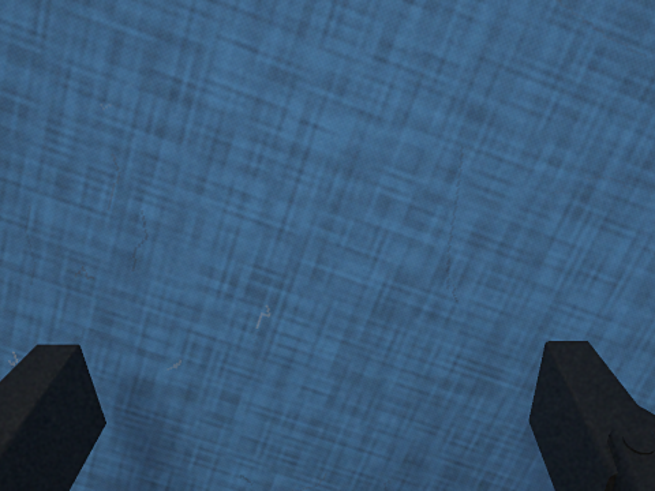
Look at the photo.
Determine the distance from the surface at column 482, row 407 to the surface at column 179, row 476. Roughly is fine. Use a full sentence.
The 3D distance between the surface at column 482, row 407 and the surface at column 179, row 476 comes to 8 centimeters.

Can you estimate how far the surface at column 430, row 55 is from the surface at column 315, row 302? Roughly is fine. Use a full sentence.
As the crow flies, the surface at column 315, row 302 to the surface at column 430, row 55 is 6 centimeters.

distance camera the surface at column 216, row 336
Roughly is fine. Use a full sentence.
The distance from the camera to the surface at column 216, row 336 is 13 centimeters.

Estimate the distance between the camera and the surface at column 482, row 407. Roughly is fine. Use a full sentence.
Along the camera's viewing axis, the surface at column 482, row 407 is 13 centimeters out.

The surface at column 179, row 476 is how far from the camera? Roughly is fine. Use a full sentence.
Measured from the camera, the surface at column 179, row 476 is 14 centimeters away.

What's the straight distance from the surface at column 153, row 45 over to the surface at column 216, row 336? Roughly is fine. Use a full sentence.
A straight line from the surface at column 153, row 45 to the surface at column 216, row 336 would be 7 centimeters long.

